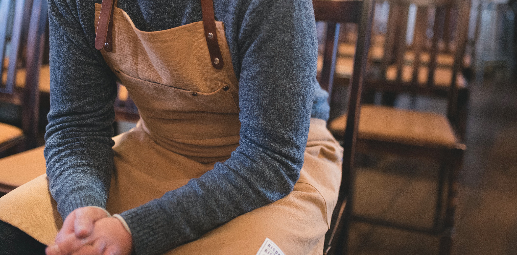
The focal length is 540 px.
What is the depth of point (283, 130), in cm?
95.6
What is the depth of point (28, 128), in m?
1.590
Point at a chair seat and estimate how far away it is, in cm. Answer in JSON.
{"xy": [400, 127], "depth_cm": 173.8}
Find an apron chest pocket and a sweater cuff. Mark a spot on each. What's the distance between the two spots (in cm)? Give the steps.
Apron chest pocket: at (177, 97), depth ≈ 106.8 cm
Sweater cuff: at (78, 204), depth ≈ 96.3 cm
Difference across the image ≈ 25.3 cm
Depth difference = 106.8 - 96.3 = 10.5 cm
Distance = √(difference across the image² + depth difference²) = √(25.3² + 10.5²) = 27.4 cm
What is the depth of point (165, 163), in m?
1.135
